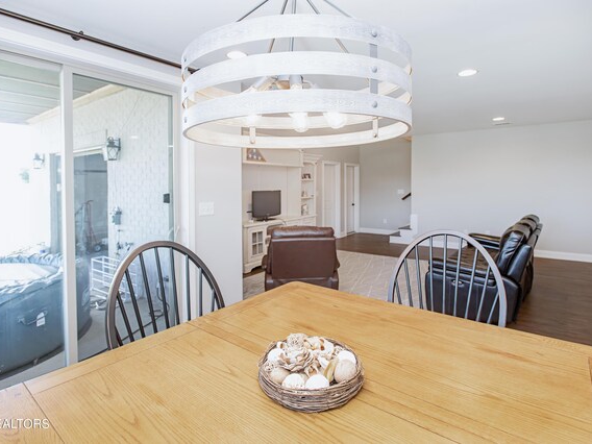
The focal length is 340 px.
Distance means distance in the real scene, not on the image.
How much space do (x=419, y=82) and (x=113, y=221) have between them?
323 centimetres

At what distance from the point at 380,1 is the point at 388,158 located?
7.84 meters

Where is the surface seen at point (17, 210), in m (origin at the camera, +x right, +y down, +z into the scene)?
(-1.71, -0.07, 2.07)

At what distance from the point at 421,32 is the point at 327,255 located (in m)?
2.16

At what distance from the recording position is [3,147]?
6.60 ft

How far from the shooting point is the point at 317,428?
780mm

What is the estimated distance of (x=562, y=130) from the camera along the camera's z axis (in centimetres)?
617

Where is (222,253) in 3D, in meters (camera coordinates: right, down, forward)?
(-0.70, 0.30, 3.25)

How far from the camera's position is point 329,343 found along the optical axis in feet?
3.30

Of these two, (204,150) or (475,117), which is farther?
(475,117)

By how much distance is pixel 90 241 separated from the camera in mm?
2445

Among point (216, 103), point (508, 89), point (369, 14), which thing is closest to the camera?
point (216, 103)

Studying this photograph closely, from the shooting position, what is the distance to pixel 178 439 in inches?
29.4

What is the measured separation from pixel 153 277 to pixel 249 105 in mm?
2438

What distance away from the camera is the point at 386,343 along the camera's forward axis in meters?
1.19

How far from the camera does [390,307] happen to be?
1.52 m

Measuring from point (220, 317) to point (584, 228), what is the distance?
7.16 m

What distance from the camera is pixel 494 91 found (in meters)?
3.99

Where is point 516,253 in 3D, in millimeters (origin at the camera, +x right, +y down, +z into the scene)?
(2042, 295, 3218)

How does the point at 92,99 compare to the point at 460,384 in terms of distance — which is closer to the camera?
the point at 460,384

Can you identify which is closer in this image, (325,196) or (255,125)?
(255,125)

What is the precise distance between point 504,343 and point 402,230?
7088mm

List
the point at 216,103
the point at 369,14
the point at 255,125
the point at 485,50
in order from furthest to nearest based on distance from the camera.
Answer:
the point at 485,50, the point at 369,14, the point at 255,125, the point at 216,103
